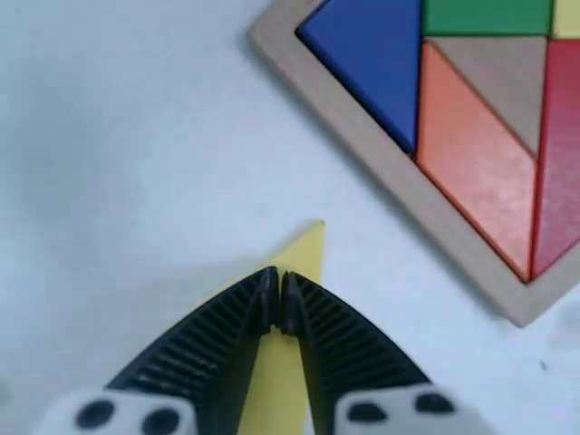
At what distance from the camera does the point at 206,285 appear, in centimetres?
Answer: The point at 206,285 has a depth from the camera of 13.4 centimeters.
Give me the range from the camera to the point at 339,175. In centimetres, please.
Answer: The point at 339,175 sits 13.4 centimeters from the camera.
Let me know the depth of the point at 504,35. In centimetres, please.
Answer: The distance from the camera to the point at 504,35 is 12.7 centimeters.
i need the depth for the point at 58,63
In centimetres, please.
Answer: In camera coordinates, the point at 58,63 has a depth of 13.1 centimeters.
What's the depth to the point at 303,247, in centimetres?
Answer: The point at 303,247 appears at a camera distance of 13.4 centimeters.
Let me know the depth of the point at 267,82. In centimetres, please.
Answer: The camera is separated from the point at 267,82 by 13.1 centimeters.
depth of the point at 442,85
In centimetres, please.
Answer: The distance between the camera and the point at 442,85 comes out to 12.8 centimeters.
